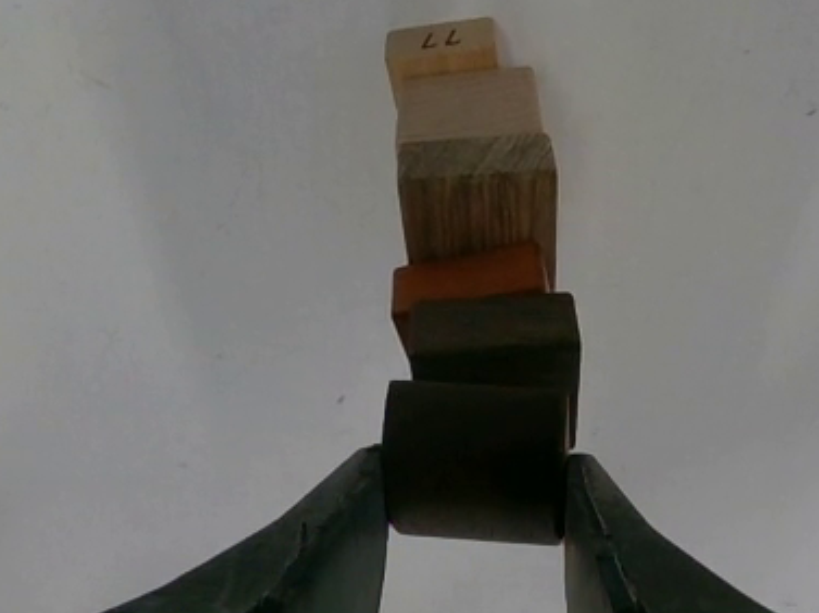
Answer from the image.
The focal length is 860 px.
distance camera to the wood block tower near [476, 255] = 17cm
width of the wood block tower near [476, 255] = 3cm
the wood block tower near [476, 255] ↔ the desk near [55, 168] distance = 12cm
